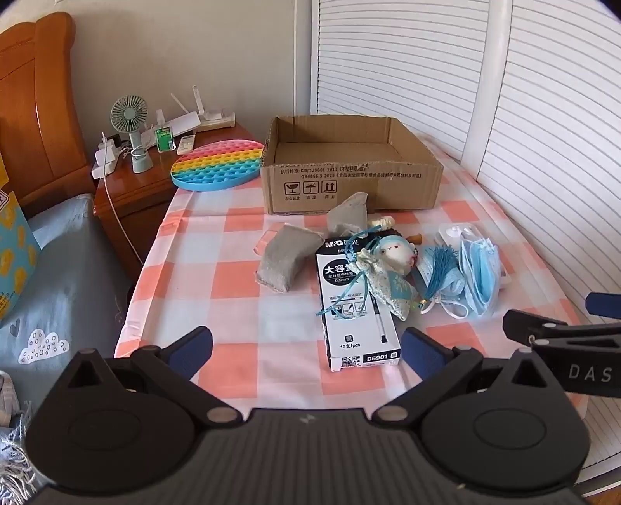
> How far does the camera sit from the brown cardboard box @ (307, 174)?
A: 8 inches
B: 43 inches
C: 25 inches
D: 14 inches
D
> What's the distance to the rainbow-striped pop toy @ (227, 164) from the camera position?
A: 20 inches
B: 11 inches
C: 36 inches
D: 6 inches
A
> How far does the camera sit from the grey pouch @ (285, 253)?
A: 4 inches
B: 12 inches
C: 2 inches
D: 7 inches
B
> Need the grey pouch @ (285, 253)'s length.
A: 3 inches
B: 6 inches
A
